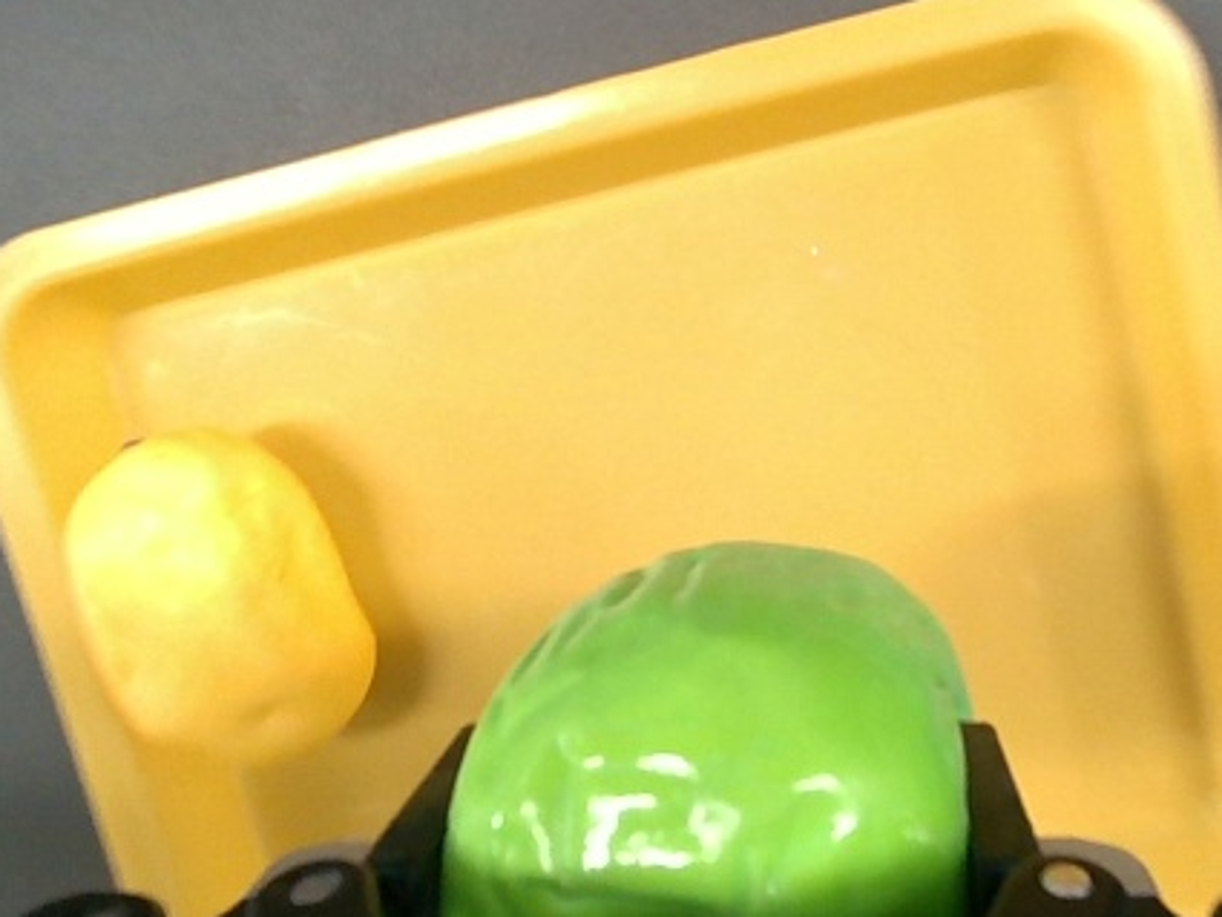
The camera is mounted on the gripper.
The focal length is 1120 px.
The small yellow-tan bumpy potato — real length? Answer in inches. Format: JSON
Answer: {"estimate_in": 3.5}
